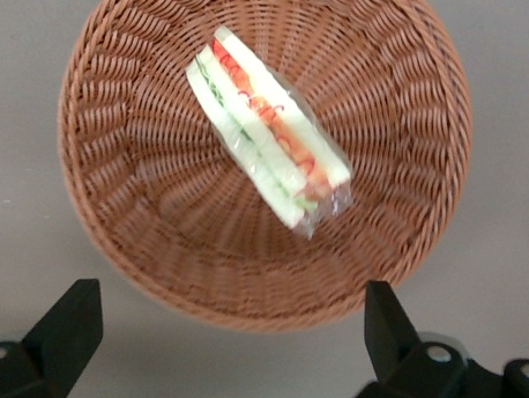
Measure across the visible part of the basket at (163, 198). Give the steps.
Real size ≈ 28.9 cm
Opposite edges: (59, 127), (470, 127)
Apparent size = 470 - 59 = 411 px
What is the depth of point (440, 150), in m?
0.33
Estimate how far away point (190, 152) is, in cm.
35.8
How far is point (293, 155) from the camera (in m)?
0.26
